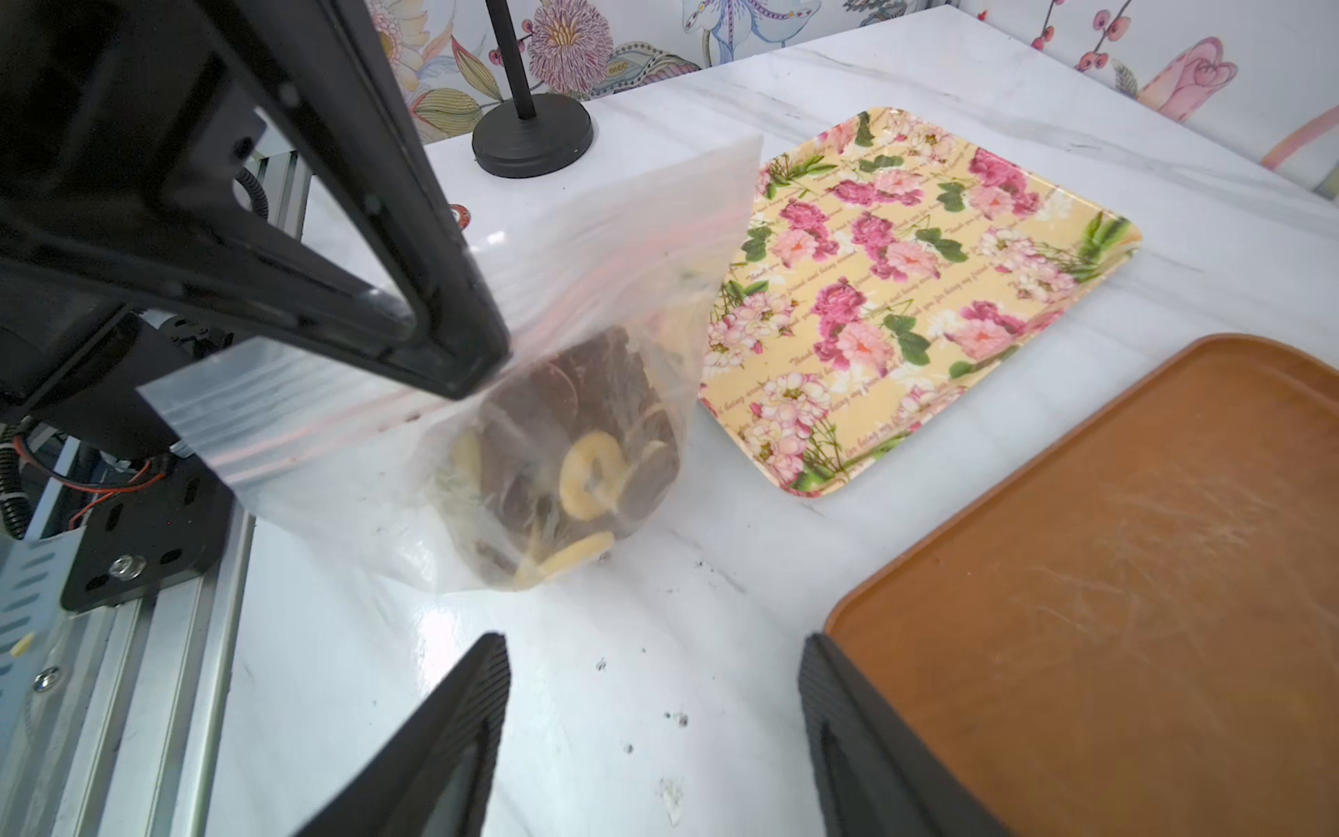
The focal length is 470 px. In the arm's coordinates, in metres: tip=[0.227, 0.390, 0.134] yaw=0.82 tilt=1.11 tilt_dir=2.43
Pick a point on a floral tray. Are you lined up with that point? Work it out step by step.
Floral tray: pixel (918, 254)
Where the gripper would land, going straight down: (675, 725)
Offset right in the image ~ 0.166 m
Offset up in the image ~ 0.247 m
Image right, in the arm's axes = (cos(yaw), sin(yaw)) = (cos(0.82), sin(0.82)) = (0.682, 0.731)
Image up, in the arm's axes = (-sin(yaw), cos(yaw)) = (-0.731, 0.682)
Move = offset right * image right + offset up * image up = 0.166 * (0.682, 0.731) + 0.247 * (-0.731, 0.682) = (-0.067, 0.290) m
Goal = tip + move = (0.227, 0.390) + (-0.067, 0.290) = (0.160, 0.680) m
Length of the move = sqrt((-0.067)**2 + 0.290**2) = 0.298 m
Lined up (within 0.02 m)? 0.298 >= 0.02, so no
